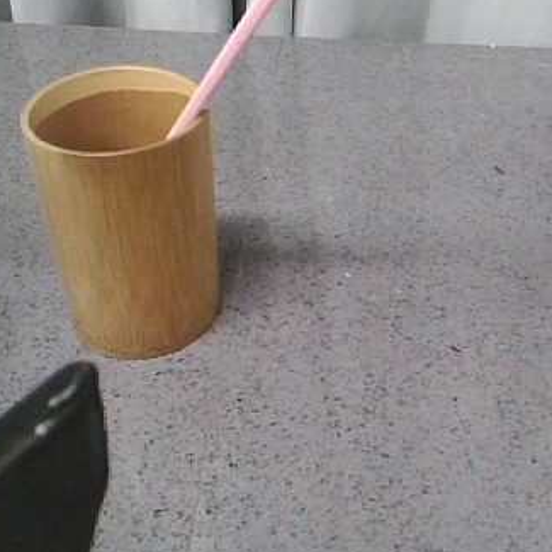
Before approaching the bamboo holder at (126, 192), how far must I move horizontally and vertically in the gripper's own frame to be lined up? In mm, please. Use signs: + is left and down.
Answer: [+104, +58]
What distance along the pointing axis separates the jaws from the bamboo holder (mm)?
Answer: 240
